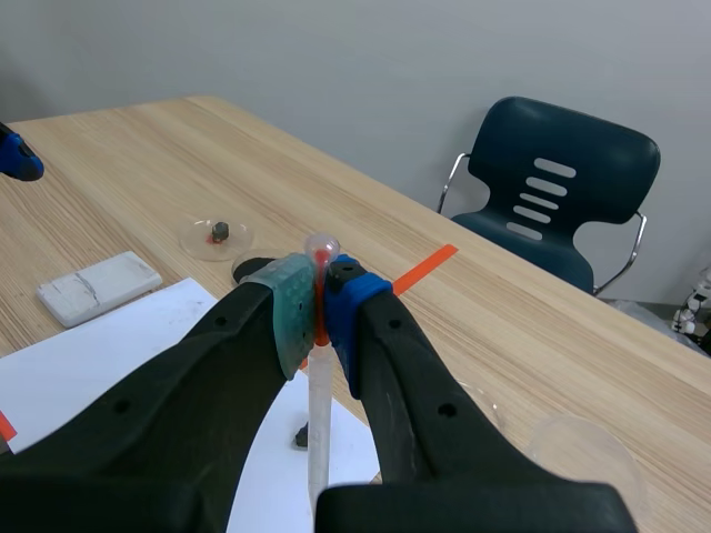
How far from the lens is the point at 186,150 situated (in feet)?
2.383

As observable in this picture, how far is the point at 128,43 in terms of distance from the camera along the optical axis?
1063mm

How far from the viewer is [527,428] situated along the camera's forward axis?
41.6cm

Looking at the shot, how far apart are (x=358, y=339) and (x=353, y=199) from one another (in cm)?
60.9

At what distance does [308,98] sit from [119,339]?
959mm

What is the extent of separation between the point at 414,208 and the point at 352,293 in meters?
0.626

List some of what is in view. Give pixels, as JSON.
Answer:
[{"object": "dropper", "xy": [319, 434]}]

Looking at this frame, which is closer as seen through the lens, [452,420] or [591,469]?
[452,420]

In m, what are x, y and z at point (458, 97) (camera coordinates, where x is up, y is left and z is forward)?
(0.459, -0.262, 1.189)

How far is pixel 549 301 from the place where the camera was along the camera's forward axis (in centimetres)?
58.1

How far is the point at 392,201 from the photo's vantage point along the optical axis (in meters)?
0.716

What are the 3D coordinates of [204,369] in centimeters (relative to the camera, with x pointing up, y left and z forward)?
(-1.8, 2.7, 7.4)

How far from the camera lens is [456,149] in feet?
4.218

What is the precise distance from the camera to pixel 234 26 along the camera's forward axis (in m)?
1.059

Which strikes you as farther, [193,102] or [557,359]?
[193,102]

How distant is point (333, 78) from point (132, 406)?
1220 mm

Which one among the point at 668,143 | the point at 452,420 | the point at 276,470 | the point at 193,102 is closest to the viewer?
the point at 452,420

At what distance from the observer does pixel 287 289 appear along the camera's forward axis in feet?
0.347
